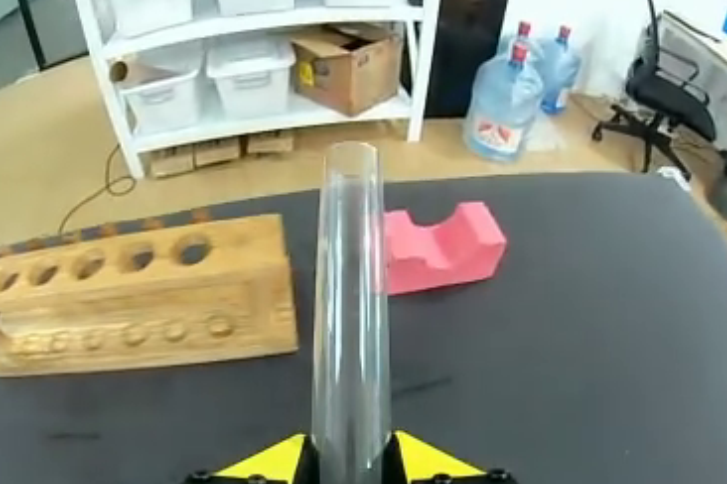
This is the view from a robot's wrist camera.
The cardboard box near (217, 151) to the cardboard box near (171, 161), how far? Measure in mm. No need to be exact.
Best guess: 190 mm.
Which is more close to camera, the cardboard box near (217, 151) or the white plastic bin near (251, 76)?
I'd say the white plastic bin.
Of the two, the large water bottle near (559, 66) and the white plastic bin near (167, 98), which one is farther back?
It's the large water bottle.
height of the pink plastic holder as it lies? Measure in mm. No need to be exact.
I'd say 39 mm.
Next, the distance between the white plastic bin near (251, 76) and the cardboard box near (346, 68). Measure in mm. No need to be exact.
My estimate is 324 mm.
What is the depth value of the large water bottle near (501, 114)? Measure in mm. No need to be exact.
Somewhere near 1433 mm.
